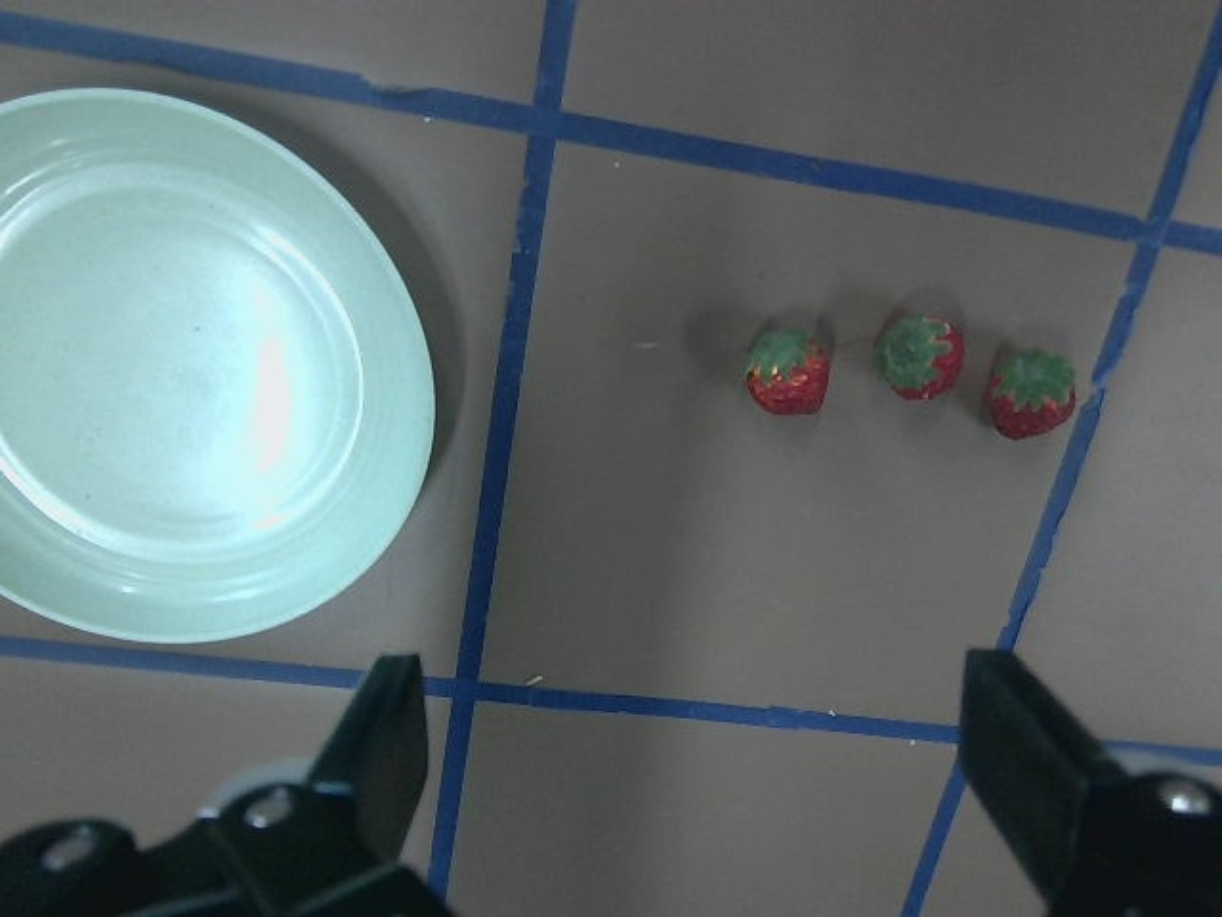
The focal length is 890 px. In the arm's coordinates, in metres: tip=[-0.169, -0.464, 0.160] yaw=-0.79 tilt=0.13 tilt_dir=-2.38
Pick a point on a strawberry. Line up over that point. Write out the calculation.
Strawberry: pixel (787, 373)
Where the gripper would land: (667, 384)
Error right in the image ~ 0.044 m
Error up in the image ~ 0.009 m
Image right, in the arm's axes = (cos(yaw), sin(yaw)) = (cos(-0.79), sin(-0.79)) = (0.704, -0.710)
Image up, in the arm's axes = (-sin(yaw), cos(yaw)) = (0.710, 0.704)
Move = error right * image right + error up * image up = 0.044 * (0.704, -0.710) + 0.009 * (0.710, 0.704) = (0.037, -0.025) m
New position = tip + move = (-0.169, -0.464) + (0.037, -0.025) = (-0.132, -0.489) m
Distance to move = sqrt(0.037**2 + (-0.025)**2) = 0.045 m
Lined up before the move (within 0.02 m)? 0.045 >= 0.02, so no
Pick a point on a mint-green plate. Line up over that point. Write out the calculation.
Mint-green plate: pixel (218, 377)
Where the gripper would land: (667, 384)
Error right in the image ~ -0.168 m
Error up in the image ~ 0.011 m
Image right, in the arm's axes = (cos(yaw), sin(yaw)) = (cos(-0.79), sin(-0.79)) = (0.704, -0.710)
Image up, in the arm's axes = (-sin(yaw), cos(yaw)) = (0.710, 0.704)
Move = error right * image right + error up * image up = -0.168 * (0.704, -0.710) + 0.011 * (0.710, 0.704) = (-0.110, 0.127) m
New position = tip + move = (-0.169, -0.464) + (-0.110, 0.127) = (-0.279, -0.337) m
Distance to move = sqrt((-0.110)**2 + 0.127**2) = 0.168 m
Lined up before the move (within 0.02 m)? 0.168 >= 0.02, so no
